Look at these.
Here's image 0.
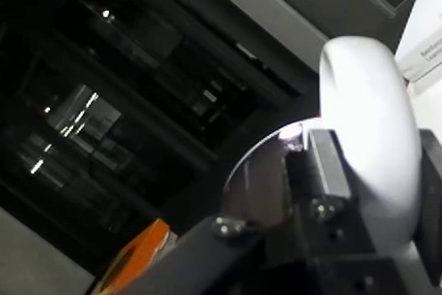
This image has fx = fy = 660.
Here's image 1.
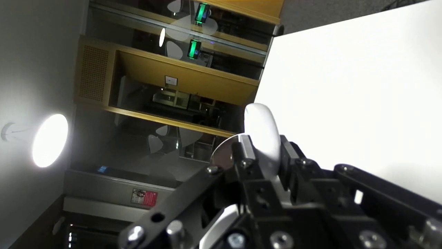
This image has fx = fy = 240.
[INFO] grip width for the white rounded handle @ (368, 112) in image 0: 1.8 centimeters
